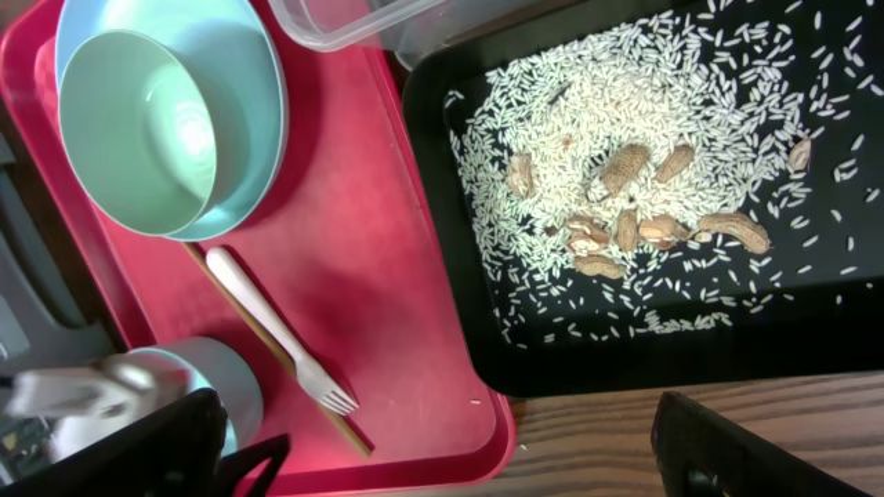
### Sideways move to line up with the thin pale handle located at (x=223, y=264), please.
A. right 6.2 in
B. left 6.2 in
B

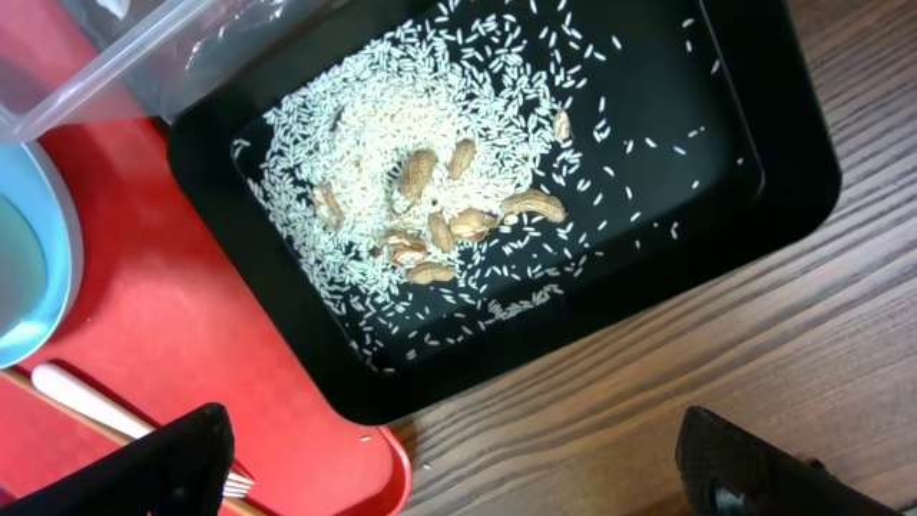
### Sideways move to line up with the thin pale handle located at (x=55, y=381), please.
A. left 10.2 in
B. right 10.2 in
A

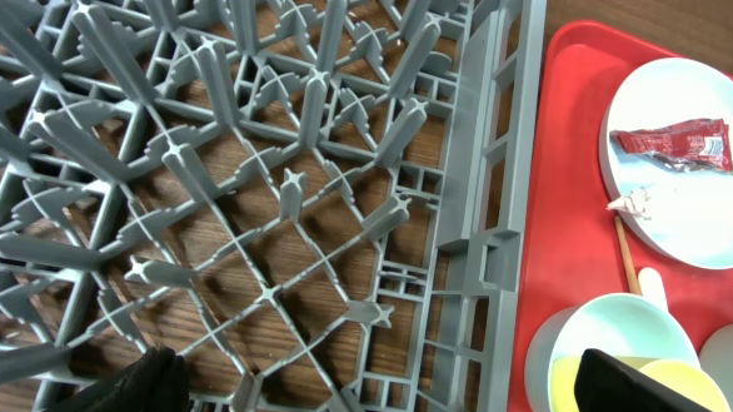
### Sideways move to line up with the plate located at (x=713, y=232), please.
A. left 11.4 in
B. right 11.4 in
B

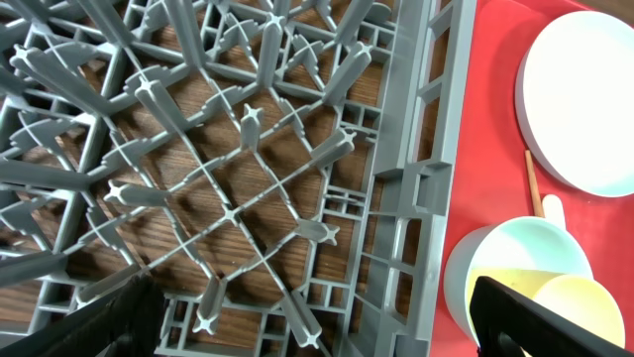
### Sideways move to line up with the red tray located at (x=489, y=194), please.
A. right 6.3 in
B. left 6.3 in
A

